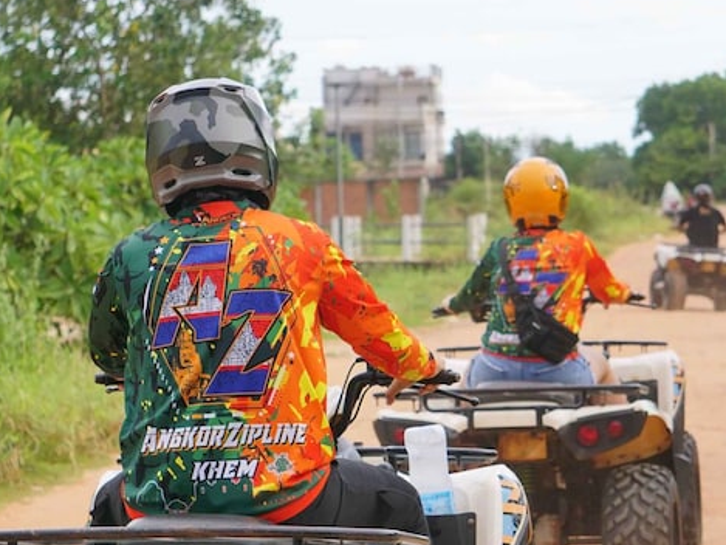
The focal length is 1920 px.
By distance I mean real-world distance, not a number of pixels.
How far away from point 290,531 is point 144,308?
80cm

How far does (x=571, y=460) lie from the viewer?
28.2 ft

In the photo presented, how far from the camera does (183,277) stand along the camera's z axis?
4.53 metres

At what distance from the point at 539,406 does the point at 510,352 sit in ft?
2.63

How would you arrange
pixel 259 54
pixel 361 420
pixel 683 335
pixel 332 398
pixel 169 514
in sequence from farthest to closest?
pixel 259 54, pixel 683 335, pixel 361 420, pixel 332 398, pixel 169 514

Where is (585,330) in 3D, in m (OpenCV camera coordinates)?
(2.98, 0.78, 25.68)

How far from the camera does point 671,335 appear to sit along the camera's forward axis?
25.1 meters

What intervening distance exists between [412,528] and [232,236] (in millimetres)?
855

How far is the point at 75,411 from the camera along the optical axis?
555 inches

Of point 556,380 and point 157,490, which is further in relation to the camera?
point 556,380

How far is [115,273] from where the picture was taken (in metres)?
4.70

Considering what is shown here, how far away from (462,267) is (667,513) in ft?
102

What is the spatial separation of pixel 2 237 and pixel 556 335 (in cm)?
909

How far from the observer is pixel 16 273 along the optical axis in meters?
16.9

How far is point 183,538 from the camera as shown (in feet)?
13.4

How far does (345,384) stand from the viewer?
5.28 metres

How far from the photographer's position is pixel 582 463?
28.4ft

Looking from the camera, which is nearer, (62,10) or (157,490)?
(157,490)

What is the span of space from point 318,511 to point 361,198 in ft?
234

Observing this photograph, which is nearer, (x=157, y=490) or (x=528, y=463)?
(x=157, y=490)

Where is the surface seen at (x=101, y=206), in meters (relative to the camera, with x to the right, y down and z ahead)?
(-2.56, -0.64, 18.84)

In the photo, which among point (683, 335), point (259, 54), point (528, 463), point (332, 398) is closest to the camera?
point (332, 398)

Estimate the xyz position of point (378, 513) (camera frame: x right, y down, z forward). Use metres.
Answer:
(0.04, 0.59, 4.68)
